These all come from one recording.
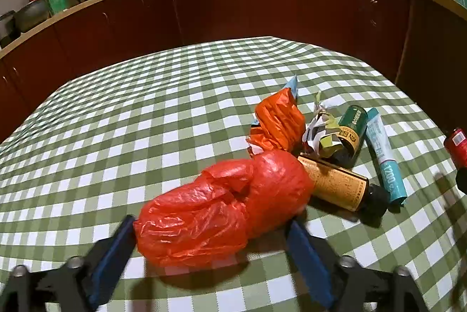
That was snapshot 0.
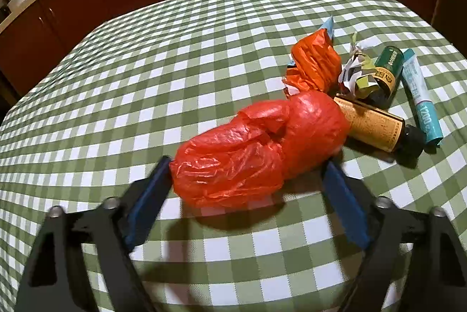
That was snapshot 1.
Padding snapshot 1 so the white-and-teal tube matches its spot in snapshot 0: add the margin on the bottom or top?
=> top
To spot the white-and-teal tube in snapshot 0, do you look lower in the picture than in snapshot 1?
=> yes
